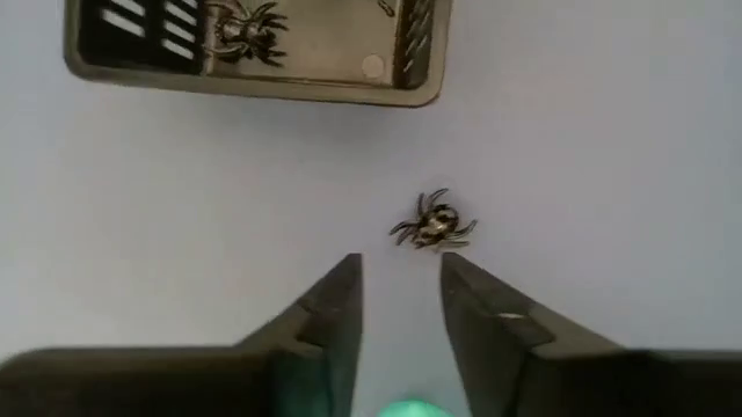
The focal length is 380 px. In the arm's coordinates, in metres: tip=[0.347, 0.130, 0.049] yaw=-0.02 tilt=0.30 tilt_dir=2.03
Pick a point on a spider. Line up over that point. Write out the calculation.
Spider: at (433, 222)
Spot straight below the gripper: (411, 240)
Error right in the image ~ 0.008 m
Error up in the image ~ 0.007 m
Image right, in the arm's axes = (cos(yaw), sin(yaw)) = (cos(-0.02), sin(-0.02)) = (1.000, -0.020)
Image up, in the arm's axes = (-sin(yaw), cos(yaw)) = (0.020, 1.000)
Move = error right * image right + error up * image up = 0.008 * (1.000, -0.020) + 0.007 * (0.020, 1.000) = (0.008, 0.007) m
Goal = tip + move = (0.347, 0.130) + (0.008, 0.007) = (0.355, 0.137) m
Length of the move = sqrt(0.008**2 + 0.007**2) = 0.011 m
Lined up before the move (within 0.02 m)? 0.011 < 0.02, so yes
